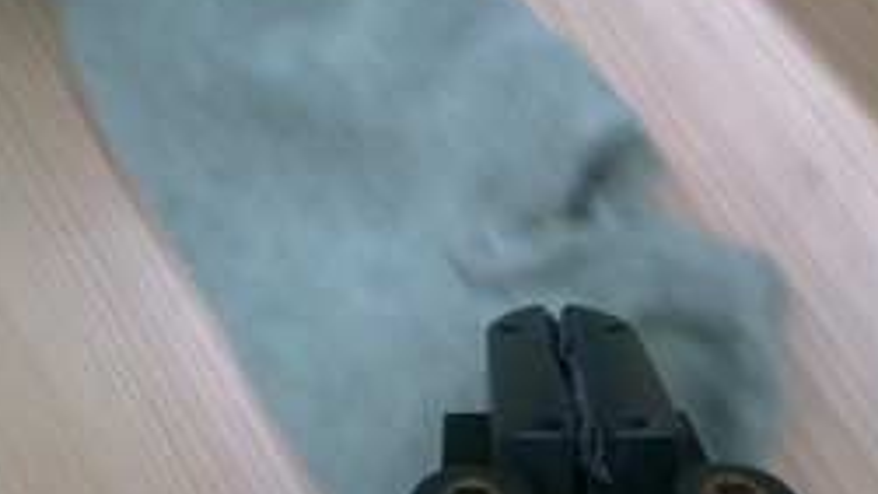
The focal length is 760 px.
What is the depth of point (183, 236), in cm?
14.9
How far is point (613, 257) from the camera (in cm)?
13.0
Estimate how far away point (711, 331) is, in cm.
12.5
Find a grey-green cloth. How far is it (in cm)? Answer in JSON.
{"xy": [390, 159], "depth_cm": 14.6}
